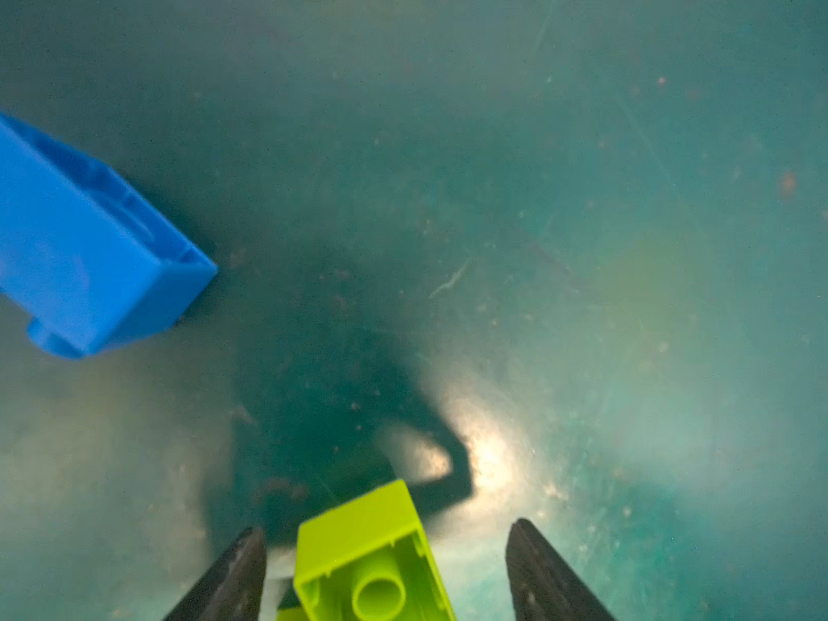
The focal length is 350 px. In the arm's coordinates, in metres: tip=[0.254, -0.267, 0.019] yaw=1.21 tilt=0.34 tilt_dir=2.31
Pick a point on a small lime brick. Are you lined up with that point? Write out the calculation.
Small lime brick: pixel (370, 560)
Going straight down, the gripper lands at: (378, 537)
Gap right in the image ≈ -0.004 m
Gap up in the image ≈ 0.000 m
Image right, in the arm's axes = (cos(yaw), sin(yaw)) = (cos(1.21), sin(1.21)) = (0.353, 0.936)
Image up, in the arm's axes = (-sin(yaw), cos(yaw)) = (-0.936, 0.353)
Move = gap right · image right + gap up · image up = -0.004 · (0.353, 0.936) + 0.000 · (-0.936, 0.353) = (-0.001, -0.004) m
Target = tip + move = (0.254, -0.267) + (-0.001, -0.004) = (0.253, -0.271) m
Length of the move = √((-0.001)² + (-0.004)²) = 0.004 m
Lined up (within 0.02 m)? 0.004 < 0.02, so yes
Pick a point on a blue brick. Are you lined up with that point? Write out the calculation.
Blue brick: pixel (52, 236)
Going straight down, the gripper lands at: (378, 537)
Gap right in the image ≈ -0.056 m
Gap up in the image ≈ 0.072 m
Image right, in the arm's axes = (cos(yaw), sin(yaw)) = (cos(1.21), sin(1.21)) = (0.353, 0.936)
Image up, in the arm's axes = (-sin(yaw), cos(yaw)) = (-0.936, 0.353)
Move = gap right · image right + gap up · image up = -0.056 · (0.353, 0.936) + 0.072 · (-0.936, 0.353) = (-0.087, -0.027) m
Target = tip + move = (0.254, -0.267) + (-0.087, -0.027) = (0.167, -0.294) m
Length of the move = √((-0.087)² + (-0.027)²) = 0.091 m
Lined up (within 0.02 m)? 0.091 ≥ 0.02, so no
